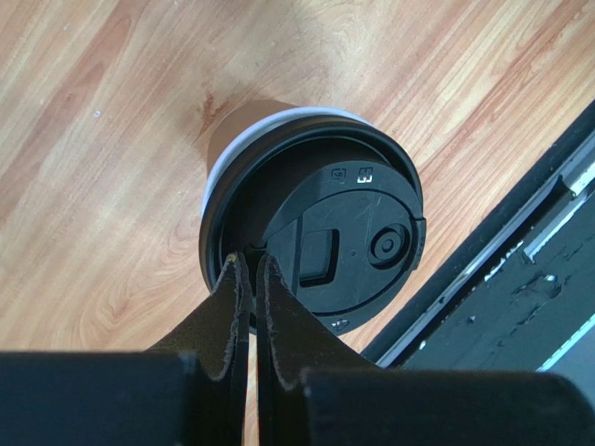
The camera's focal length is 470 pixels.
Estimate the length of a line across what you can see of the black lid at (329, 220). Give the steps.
Real size: about 7.9 cm
Edge pixels: (218, 181), (421, 253)
Size in the image = sqrt((421 - 218)^2 + (253 - 181)^2) = 215 px
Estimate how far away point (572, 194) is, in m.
0.338
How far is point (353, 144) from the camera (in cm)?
16.0
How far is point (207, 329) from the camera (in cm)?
8.5
